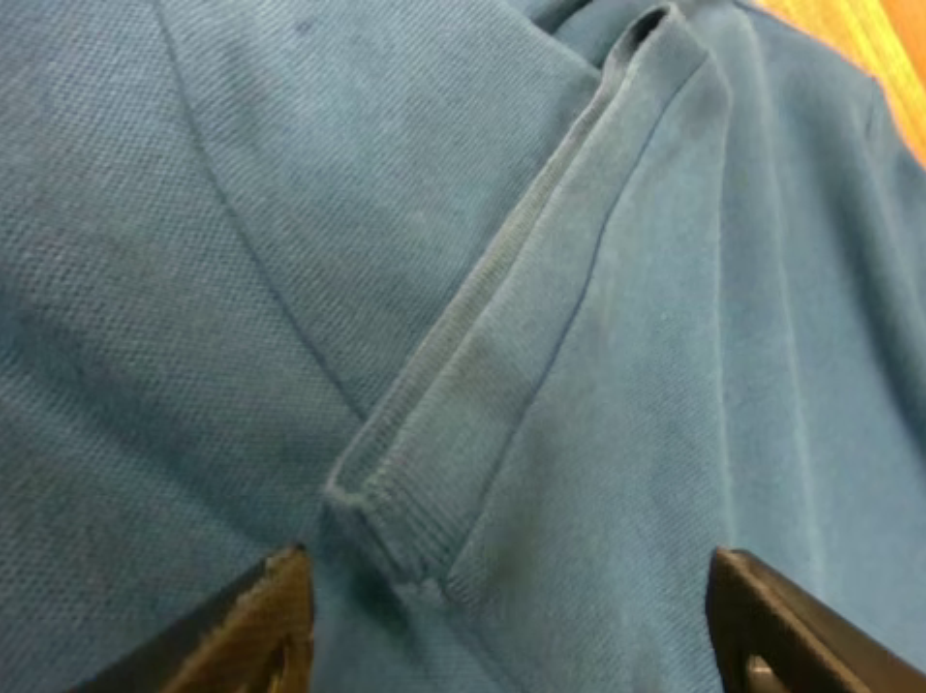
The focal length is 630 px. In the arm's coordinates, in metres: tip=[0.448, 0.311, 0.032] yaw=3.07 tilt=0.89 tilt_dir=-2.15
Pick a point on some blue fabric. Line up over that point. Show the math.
Blue fabric: at (494, 293)
Going straight down, the gripper lands at: (450, 571)
Offset right in the image ≈ 0.007 m
Offset up in the image ≈ 0.058 m
Image right, in the arm's axes = (cos(yaw), sin(yaw)) = (cos(3.07), sin(3.07)) = (-0.997, 0.072)
Image up, in the arm's axes = (-sin(yaw), cos(yaw)) = (-0.072, -0.997)
Move = offset right × image right + offset up × image up = 0.007 × (-0.997, 0.072) + 0.058 × (-0.072, -0.997) = (-0.011, -0.057) m
New position = tip + move = (0.448, 0.311) + (-0.011, -0.057) = (0.437, 0.254) m
Distance to move = √((-0.011)² + (-0.057)²) = 0.058 m
Lined up before moving (within 0.02 m)? 0.058 ≥ 0.02, so no
